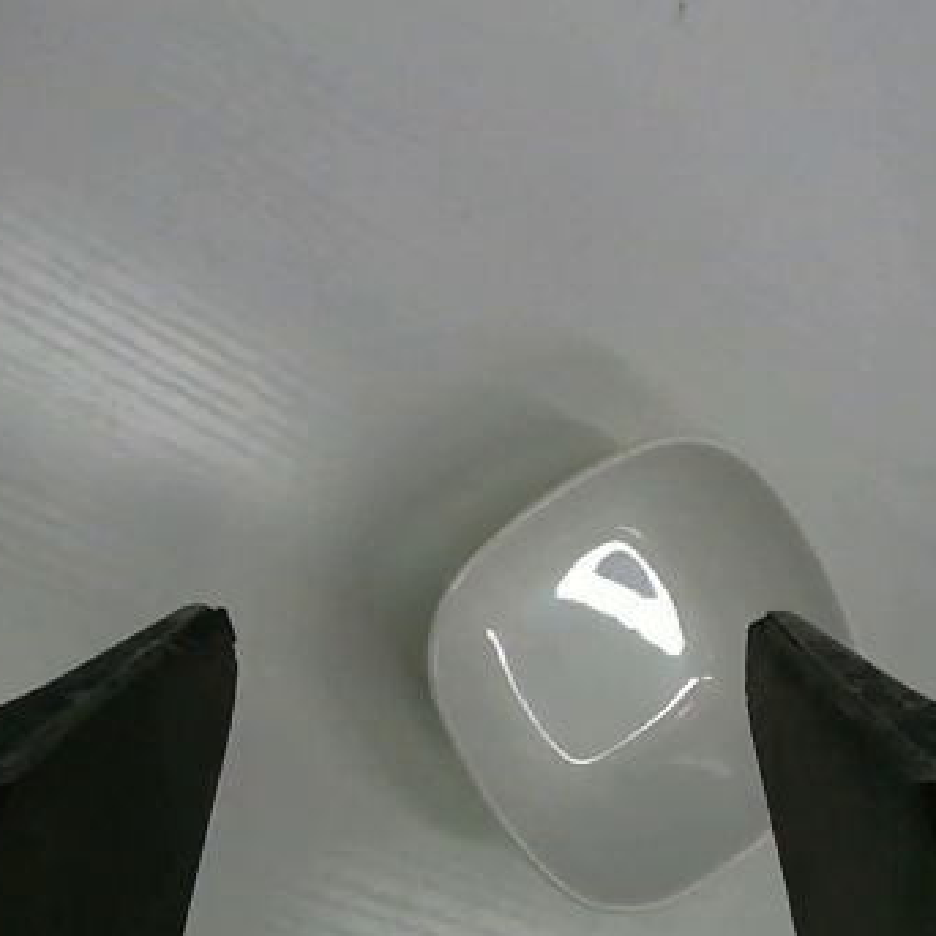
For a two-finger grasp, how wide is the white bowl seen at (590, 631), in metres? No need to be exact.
About 0.10 metres, judging by the image.
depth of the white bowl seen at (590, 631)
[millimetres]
About 289 millimetres.
